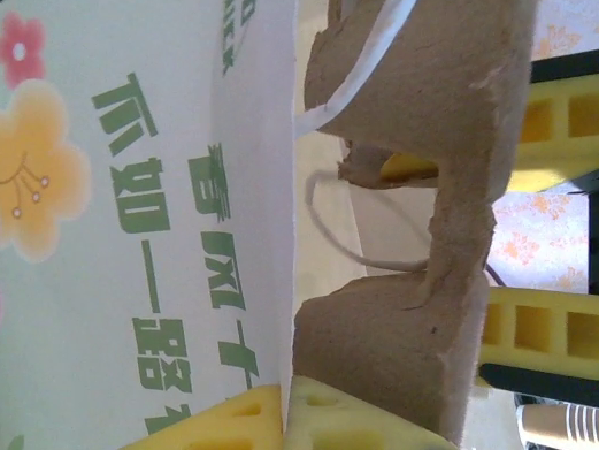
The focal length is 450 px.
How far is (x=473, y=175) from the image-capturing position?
0.086 metres

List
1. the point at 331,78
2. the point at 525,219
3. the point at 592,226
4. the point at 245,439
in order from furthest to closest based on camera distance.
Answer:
the point at 525,219 → the point at 592,226 → the point at 331,78 → the point at 245,439

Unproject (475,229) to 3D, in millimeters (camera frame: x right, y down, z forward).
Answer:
(35, 1, 91)

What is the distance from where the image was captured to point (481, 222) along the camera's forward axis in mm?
90

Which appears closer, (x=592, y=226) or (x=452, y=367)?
(x=452, y=367)

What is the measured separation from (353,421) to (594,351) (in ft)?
0.232

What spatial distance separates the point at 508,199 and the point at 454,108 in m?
0.720

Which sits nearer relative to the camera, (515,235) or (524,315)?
(524,315)

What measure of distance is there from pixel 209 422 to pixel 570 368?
0.086 m

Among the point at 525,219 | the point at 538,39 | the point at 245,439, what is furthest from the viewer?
the point at 525,219

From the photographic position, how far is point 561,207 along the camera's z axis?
688mm

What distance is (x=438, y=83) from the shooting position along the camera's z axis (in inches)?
3.23

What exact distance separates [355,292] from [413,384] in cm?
2.5

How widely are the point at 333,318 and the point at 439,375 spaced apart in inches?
1.07

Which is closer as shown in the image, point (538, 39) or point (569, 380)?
point (569, 380)

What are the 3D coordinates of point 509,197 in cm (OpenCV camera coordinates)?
(33.6, -4.4, 73.1)

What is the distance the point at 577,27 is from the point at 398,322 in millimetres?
670

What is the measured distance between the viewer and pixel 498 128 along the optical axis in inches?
3.10

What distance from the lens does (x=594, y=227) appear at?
160 mm

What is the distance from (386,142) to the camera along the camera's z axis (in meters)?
0.096

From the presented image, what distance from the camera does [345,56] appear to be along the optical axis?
0.312 ft

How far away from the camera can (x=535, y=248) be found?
72.9 cm

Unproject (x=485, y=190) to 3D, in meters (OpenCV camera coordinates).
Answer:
(0.035, -0.006, 0.086)
